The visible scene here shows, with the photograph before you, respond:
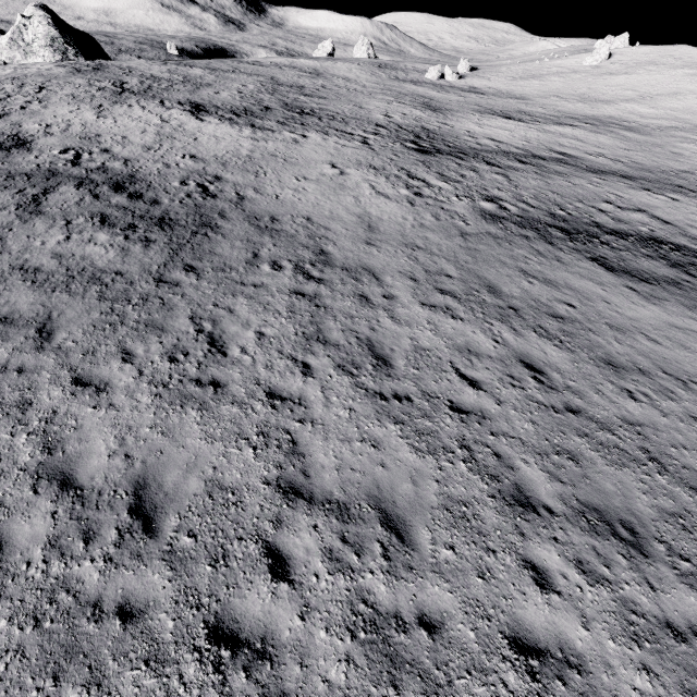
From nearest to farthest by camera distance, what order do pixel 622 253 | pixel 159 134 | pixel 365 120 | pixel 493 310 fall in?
1. pixel 493 310
2. pixel 622 253
3. pixel 159 134
4. pixel 365 120

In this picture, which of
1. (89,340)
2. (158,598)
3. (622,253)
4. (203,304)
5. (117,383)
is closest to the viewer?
(158,598)

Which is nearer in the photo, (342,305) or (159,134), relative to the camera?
(342,305)

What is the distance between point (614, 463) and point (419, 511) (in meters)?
4.46

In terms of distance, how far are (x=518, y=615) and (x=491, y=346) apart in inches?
247

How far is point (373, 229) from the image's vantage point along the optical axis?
1486 cm

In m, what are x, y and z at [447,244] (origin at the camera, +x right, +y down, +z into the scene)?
(4.09, -4.32, 14.46)

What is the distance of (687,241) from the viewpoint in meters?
17.6

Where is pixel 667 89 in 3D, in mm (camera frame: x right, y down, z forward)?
(48617, -39475, 53188)

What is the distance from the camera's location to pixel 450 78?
66.3 meters

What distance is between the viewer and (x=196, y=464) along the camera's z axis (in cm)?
634

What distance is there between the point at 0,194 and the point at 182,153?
924cm

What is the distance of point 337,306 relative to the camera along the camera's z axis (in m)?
10.4

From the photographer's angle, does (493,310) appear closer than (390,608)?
No

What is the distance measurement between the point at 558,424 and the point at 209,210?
574 inches

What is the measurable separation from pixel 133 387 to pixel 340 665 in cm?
632

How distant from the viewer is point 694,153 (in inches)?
1364

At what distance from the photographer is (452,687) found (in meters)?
4.46

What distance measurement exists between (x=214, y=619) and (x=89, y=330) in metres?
7.28

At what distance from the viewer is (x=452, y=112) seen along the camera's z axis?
1638 inches

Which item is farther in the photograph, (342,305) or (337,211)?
(337,211)

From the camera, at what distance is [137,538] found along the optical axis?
211 inches

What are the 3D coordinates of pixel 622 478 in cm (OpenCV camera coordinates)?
(550, 261, 700)
